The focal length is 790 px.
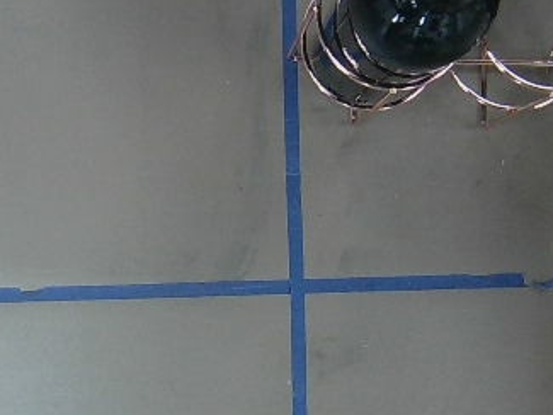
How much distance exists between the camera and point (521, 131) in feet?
1.864

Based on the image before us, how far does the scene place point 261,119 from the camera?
0.551m

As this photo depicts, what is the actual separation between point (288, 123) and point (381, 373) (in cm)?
18.3

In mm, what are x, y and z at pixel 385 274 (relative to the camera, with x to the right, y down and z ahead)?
(74, 46, 551)

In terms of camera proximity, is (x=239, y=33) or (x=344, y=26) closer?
(x=344, y=26)

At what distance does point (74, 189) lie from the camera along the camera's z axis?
53.5cm

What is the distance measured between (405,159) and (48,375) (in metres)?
0.286

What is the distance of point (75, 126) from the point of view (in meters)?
0.539

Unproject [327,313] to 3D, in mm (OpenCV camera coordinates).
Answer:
(35, 73, 545)

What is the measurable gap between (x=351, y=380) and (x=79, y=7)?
0.316m

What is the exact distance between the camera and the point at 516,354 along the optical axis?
0.556 meters

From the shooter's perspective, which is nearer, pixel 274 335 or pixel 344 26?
pixel 344 26

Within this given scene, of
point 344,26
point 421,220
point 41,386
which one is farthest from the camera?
point 421,220

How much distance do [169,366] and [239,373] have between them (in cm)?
4.8

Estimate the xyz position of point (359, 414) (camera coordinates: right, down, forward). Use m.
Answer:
(0.057, 0.142, 0.542)

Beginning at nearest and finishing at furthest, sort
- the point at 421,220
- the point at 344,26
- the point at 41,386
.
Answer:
the point at 344,26 < the point at 41,386 < the point at 421,220

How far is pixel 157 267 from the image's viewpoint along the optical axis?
21.12 inches

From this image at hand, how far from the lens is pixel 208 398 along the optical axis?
0.533 metres

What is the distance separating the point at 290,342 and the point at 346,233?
0.275 ft

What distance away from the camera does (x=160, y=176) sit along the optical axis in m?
0.542

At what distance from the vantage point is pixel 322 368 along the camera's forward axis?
1.779ft

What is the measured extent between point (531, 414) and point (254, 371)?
0.191 metres
